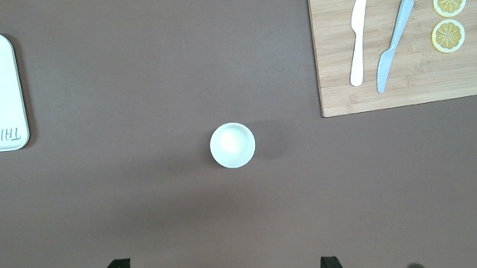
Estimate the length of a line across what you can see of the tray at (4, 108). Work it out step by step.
Physical size ≈ 21.6 cm
Edges: (4, 36), (4, 151)
Apparent size = 151 − 36 = 115 px
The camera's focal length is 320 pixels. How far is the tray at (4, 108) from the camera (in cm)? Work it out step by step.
Distance from the camera = focal length × physical size / apparent size = 320 × 21.6 / 115 = 60.1 cm
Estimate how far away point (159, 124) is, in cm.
61.6
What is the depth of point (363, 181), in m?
0.626
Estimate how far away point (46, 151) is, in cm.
62.4
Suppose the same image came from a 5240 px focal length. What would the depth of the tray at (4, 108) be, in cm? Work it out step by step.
Distance from the camera = focal length × physical size / apparent size = 5240 × 21.6 / 115 = 984.2 cm
